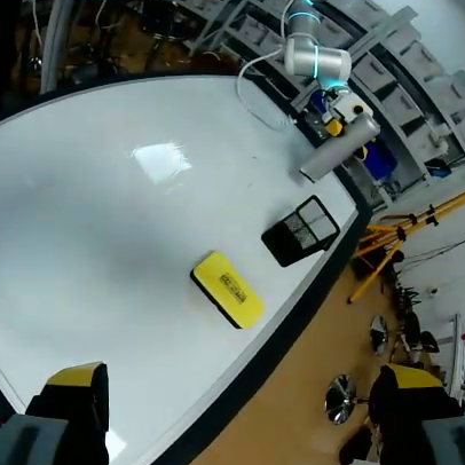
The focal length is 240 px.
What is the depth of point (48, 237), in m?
0.232
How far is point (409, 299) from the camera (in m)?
2.358
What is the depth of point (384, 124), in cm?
163.6
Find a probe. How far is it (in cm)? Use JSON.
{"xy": [340, 152], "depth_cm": 39.5}
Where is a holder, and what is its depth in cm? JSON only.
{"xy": [301, 229], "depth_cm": 35.9}
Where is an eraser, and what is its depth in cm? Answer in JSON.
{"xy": [228, 289], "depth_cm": 32.4}
